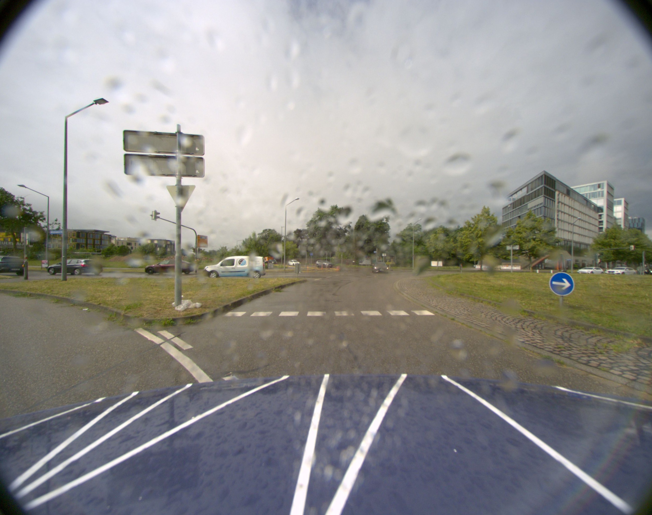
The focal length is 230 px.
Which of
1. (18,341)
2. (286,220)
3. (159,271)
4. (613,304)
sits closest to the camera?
(18,341)

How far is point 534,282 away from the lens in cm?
1367

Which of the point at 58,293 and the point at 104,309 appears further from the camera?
the point at 58,293

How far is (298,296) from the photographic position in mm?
10263

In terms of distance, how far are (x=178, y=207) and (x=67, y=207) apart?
13.0 m

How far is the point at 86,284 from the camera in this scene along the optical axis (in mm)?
12319

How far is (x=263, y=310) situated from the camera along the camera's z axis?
7.22 meters

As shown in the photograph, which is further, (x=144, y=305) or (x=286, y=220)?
(x=286, y=220)

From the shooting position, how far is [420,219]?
46.2m

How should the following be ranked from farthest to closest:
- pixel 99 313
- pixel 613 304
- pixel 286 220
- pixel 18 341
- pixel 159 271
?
pixel 286 220 → pixel 159 271 → pixel 613 304 → pixel 99 313 → pixel 18 341

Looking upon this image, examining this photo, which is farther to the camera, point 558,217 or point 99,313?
point 558,217

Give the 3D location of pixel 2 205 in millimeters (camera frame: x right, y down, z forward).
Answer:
(-40381, -6844, 28467)

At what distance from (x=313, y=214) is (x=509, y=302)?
243ft

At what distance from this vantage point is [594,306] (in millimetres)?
6765

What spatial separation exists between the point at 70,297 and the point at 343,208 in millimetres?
69833

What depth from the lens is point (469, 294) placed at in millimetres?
9199

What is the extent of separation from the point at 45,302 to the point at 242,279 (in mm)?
8627

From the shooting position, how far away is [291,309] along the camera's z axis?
7504mm

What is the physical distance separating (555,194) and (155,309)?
343ft

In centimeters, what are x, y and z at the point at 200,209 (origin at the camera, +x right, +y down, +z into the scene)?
(-378, -151, 685)

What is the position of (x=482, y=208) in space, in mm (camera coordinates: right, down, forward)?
(32565, -10837, 48044)

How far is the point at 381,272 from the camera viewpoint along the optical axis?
91.2 ft

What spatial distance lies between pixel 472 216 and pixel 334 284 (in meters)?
48.2
